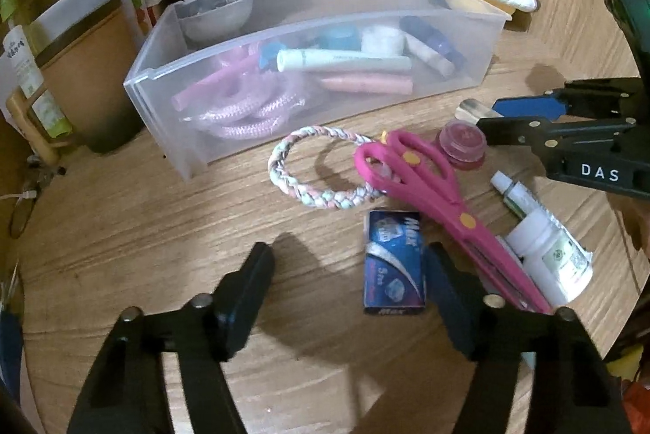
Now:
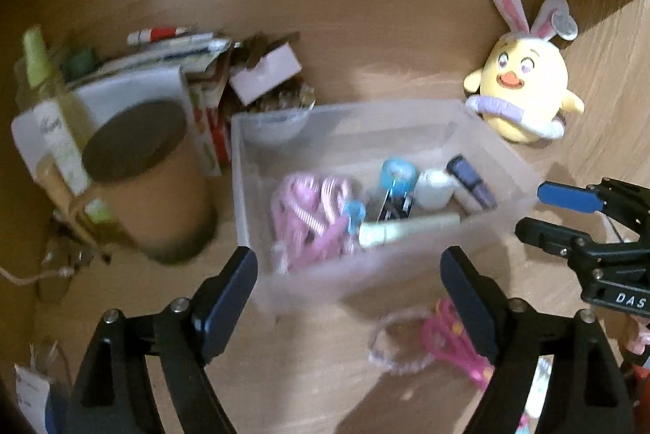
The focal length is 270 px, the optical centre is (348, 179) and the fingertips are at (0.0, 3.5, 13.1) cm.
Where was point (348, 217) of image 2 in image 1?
[266, 53]
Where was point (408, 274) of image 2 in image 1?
[348, 112]
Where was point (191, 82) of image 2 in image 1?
out of view
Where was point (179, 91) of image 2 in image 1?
out of view
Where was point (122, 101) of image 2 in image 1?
[72, 16]
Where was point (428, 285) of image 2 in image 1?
[373, 122]
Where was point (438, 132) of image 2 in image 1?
[389, 3]
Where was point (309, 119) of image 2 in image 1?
[254, 5]
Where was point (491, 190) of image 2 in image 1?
[447, 39]
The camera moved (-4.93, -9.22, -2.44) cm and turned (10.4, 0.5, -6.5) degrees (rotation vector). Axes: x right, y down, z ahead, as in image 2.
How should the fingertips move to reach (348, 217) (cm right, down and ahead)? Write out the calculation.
Match in image 1: (266, 53)
Lens distortion: too large to triangulate
Depth ≈ 20.4 cm
Right of the camera = (x - centre x) × depth / focal length = (348 - 348) × 20.4 / 270 = 0.0 cm
Down from the camera = (y - centre y) × depth / focal length = (217 - 179) × 20.4 / 270 = 2.9 cm
From the fingertips = (right, down, depth) - fingertips = (0.0, 2.9, 20.4) - (0.0, 3.5, 13.1) = (0.0, -0.6, 7.3) cm
Would the fingertips close on that exact spot? no
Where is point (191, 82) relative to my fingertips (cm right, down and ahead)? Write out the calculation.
Match in image 1: out of view, so can't triangulate
Depth ≈ 19.4 cm
Right of the camera ≈ -13.6 cm
Down from the camera ≈ -8.3 cm
From the fingertips = (right, down, depth) - fingertips = (-13.6, -8.3, 19.4) - (0.0, 3.5, 13.1) = (-13.6, -11.8, 6.3) cm
Would the fingertips close on that exact spot? no
